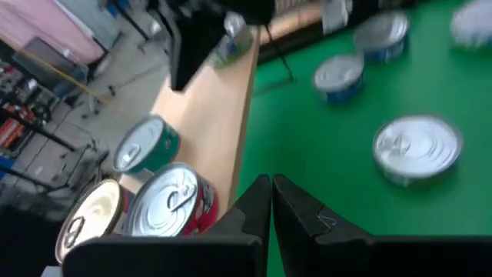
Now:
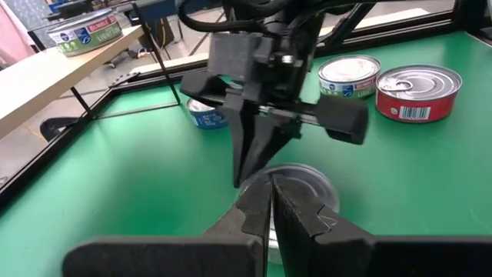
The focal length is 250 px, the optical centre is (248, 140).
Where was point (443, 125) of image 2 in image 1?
out of view
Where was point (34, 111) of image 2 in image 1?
[245, 129]
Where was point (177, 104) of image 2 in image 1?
[291, 78]
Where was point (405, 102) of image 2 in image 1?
out of view
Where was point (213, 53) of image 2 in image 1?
moved
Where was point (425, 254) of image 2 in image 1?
on the gripper
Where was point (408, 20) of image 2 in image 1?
out of view
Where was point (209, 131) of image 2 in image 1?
[340, 105]
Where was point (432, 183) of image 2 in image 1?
out of view
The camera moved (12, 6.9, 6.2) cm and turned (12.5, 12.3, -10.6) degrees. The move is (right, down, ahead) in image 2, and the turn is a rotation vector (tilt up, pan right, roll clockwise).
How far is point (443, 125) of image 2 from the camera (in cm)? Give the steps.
Match in image 1: out of view, so can't triangulate
Depth by eye ≈ 27.3 cm
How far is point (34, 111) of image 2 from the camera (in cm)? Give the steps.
Match in image 1: (245, 129)
Lens distortion: small
With the camera's turn undone = (245, 129) rotated by (-12.5, -12.3, 10.6) degrees = (187, 179)
Disparity in x = 187 - 34 = 153 px
Pixels from centre = 187 - 248 = -61 px
Depth = (focal length * move right - pixels from centre * move ahead) / disparity = (250 * 12 - (-61) * 6.2) / 153 = (3000 - (-378.2)) / 153 = 3378.2 / 153 = 22.1 cm
